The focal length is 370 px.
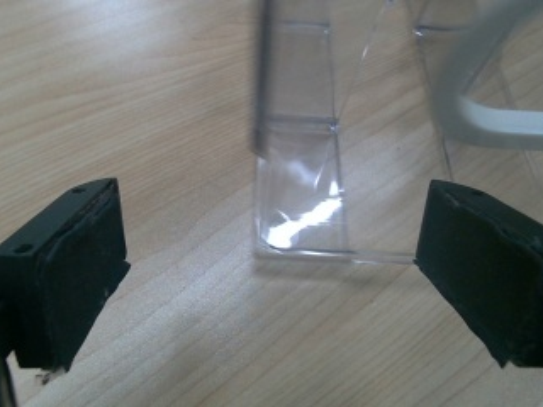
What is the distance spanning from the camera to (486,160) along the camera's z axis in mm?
198

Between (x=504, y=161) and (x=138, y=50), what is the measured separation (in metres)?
0.21

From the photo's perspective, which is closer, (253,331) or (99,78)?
(253,331)

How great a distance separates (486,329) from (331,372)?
0.250 feet

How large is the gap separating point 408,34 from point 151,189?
0.617ft

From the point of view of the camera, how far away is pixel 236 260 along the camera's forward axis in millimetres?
162

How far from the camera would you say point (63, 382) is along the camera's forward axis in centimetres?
13.4

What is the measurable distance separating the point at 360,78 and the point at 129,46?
0.459 ft

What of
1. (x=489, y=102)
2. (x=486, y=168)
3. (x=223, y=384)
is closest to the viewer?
(x=223, y=384)

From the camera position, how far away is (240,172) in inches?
7.21

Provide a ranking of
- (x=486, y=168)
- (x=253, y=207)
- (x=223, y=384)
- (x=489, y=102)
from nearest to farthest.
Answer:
(x=223, y=384)
(x=253, y=207)
(x=486, y=168)
(x=489, y=102)

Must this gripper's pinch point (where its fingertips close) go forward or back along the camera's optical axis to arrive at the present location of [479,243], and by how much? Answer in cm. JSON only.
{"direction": "back", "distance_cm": 2.8}

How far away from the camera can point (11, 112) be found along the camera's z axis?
0.19 metres

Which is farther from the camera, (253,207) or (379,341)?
(253,207)

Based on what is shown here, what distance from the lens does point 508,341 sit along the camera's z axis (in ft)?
0.25

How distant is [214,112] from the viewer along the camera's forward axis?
0.653ft

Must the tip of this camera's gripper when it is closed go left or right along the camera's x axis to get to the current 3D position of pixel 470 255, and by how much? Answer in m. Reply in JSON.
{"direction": "right", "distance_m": 0.042}

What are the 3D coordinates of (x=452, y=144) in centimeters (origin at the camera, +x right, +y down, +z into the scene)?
(9.5, -3.1, 20.1)

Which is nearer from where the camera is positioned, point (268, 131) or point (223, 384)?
point (223, 384)

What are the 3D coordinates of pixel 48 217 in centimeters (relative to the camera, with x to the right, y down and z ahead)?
(-4.8, 0.3, 7.5)

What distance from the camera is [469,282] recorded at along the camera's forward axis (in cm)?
8.7

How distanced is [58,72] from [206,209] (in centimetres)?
12.6

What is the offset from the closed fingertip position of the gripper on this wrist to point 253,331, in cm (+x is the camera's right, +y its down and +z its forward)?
(-1.0, 5.0, 3.7)

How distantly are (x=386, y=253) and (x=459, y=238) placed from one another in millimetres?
81

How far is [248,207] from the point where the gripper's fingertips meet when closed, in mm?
64

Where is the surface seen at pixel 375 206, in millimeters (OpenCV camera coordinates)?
(50, 1, 180)

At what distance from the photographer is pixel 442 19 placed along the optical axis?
0.817 feet
